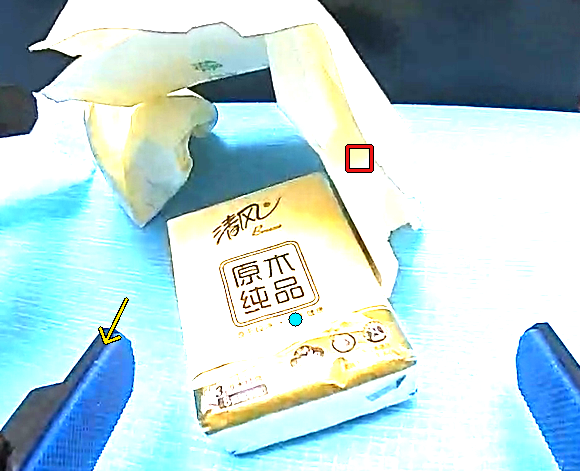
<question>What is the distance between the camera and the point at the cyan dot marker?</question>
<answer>13 cm</answer>
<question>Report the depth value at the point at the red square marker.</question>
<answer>11 cm</answer>
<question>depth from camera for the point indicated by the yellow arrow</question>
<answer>11 cm</answer>
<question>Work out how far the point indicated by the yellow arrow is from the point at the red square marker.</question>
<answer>7 cm</answer>
